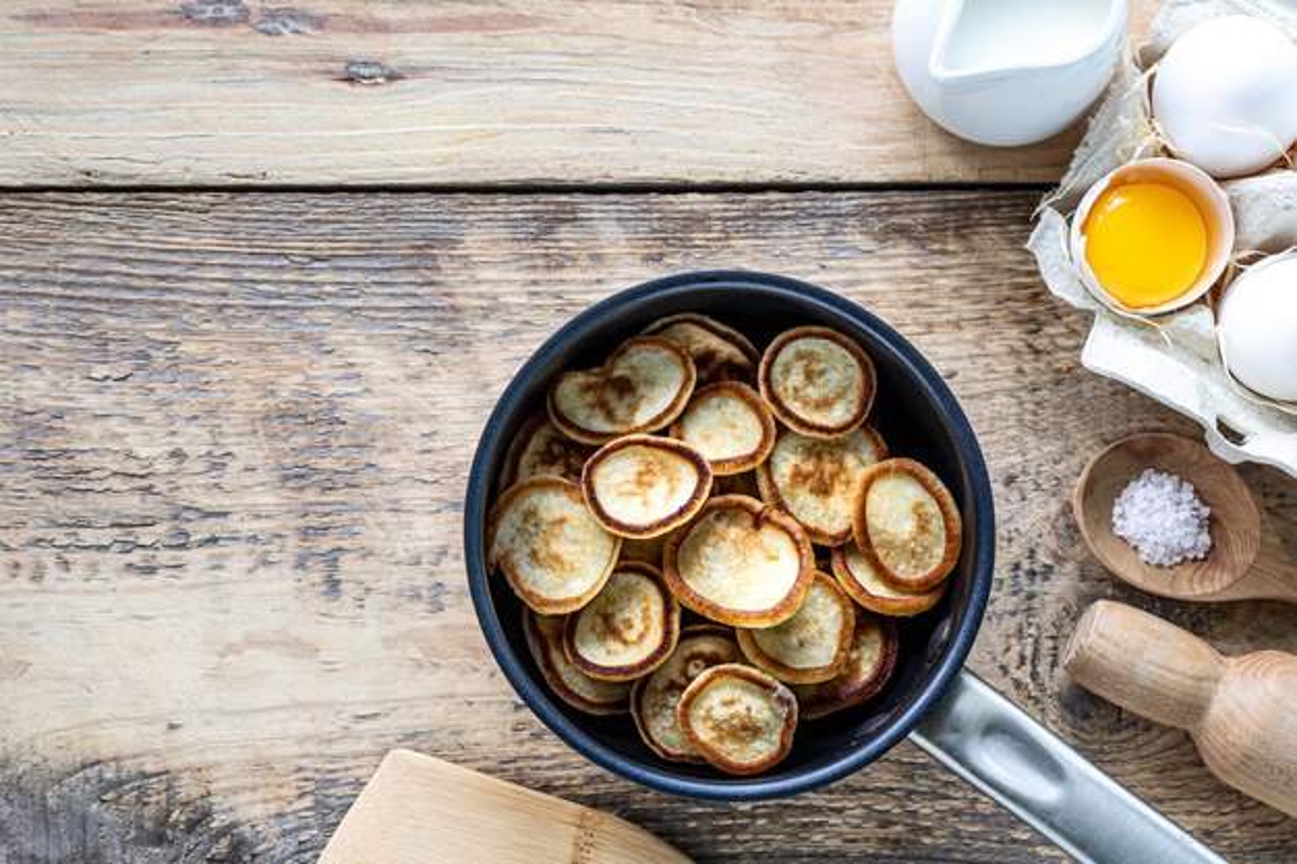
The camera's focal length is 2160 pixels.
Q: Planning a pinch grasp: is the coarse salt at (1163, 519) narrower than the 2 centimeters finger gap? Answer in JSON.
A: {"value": false}
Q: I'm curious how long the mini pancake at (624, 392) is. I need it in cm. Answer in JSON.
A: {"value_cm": 4.4}
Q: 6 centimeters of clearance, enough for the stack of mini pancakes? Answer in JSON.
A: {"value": false}
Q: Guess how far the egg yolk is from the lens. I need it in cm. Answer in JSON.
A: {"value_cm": 64.5}
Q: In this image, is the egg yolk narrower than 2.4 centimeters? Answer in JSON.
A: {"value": false}
